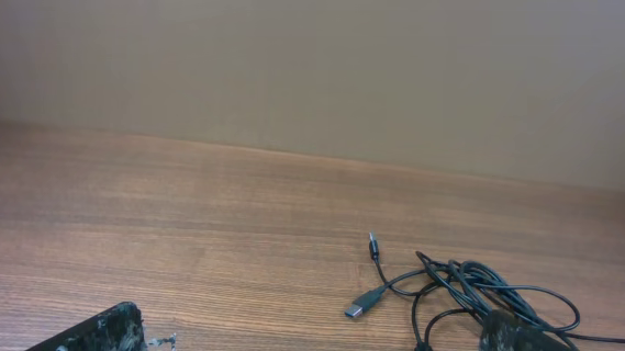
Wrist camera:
Which way is the small plug at [368, 299], left or right of the gripper jaws?

Right.

What advance is still needed to bring the fingertips level with the small plug at [368, 299]?

18.7cm.

